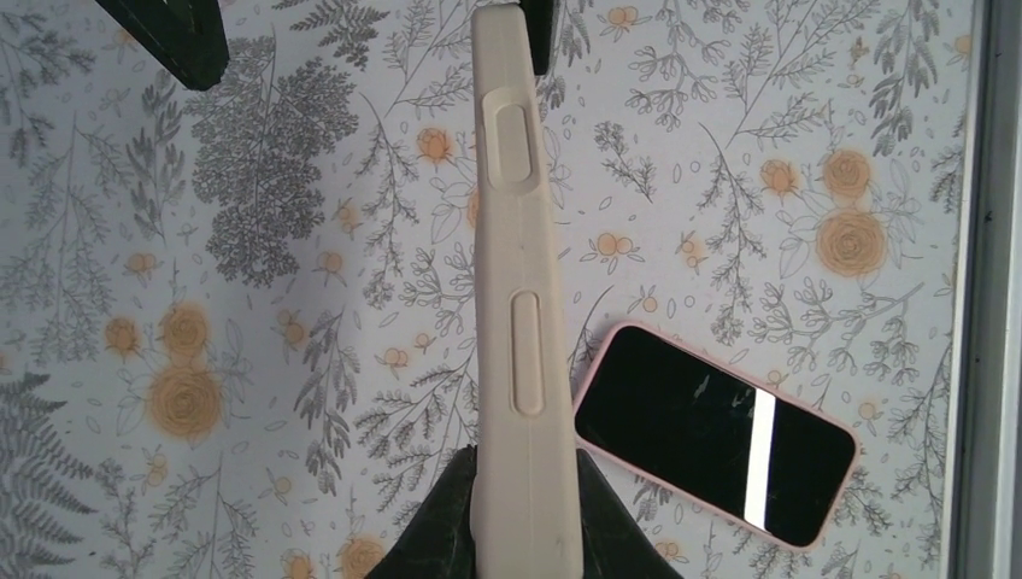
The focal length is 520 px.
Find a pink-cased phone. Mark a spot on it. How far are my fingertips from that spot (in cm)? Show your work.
Where the fingertips would meet: pixel (523, 477), depth ~ 9.5 cm
Pink-cased phone: pixel (716, 436), depth ~ 28.4 cm
Forward = object depth - fingertip depth = 28.4 - 9.5 = 18.9 cm
Right of the fingertips ~ 10.9 cm
Down from the fingertips ~ 4.6 cm
Distance = sqrt(forward**2 + right**2 + down**2) = sqrt(18.9**2 + 10.9**2 + 4.6**2) = 22.3 cm
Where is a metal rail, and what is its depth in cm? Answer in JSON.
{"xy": [981, 291], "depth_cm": 29.6}
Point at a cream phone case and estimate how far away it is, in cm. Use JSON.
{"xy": [518, 278], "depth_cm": 7.6}
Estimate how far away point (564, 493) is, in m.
0.065
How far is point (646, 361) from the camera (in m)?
0.288
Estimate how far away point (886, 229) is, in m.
0.298
